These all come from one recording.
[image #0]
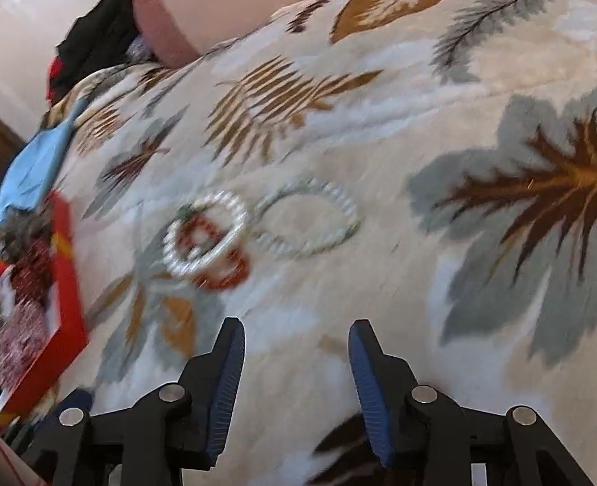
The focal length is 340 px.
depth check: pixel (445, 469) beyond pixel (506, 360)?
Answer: nope
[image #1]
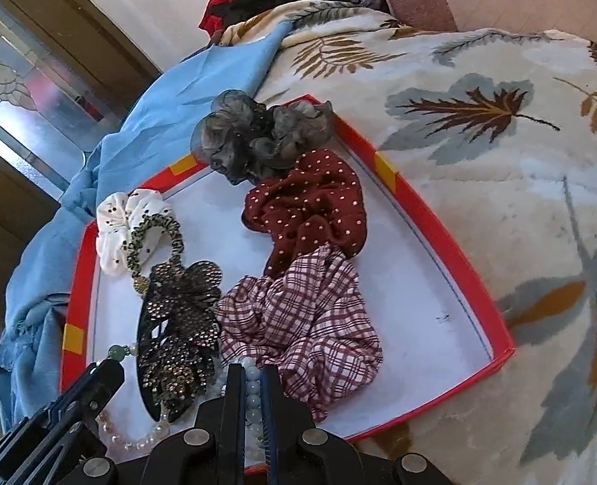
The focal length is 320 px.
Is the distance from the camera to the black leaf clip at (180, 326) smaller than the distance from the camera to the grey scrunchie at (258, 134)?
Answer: yep
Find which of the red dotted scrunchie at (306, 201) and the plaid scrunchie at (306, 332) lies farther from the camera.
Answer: the red dotted scrunchie
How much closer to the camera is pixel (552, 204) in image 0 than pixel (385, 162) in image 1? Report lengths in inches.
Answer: 2.2 inches
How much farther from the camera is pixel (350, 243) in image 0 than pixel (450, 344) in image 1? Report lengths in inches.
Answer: 1.4 inches
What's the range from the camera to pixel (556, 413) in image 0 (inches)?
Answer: 3.5 inches
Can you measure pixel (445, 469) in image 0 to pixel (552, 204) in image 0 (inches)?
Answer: 5.3 inches
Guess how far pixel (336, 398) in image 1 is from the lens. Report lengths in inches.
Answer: 4.9 inches
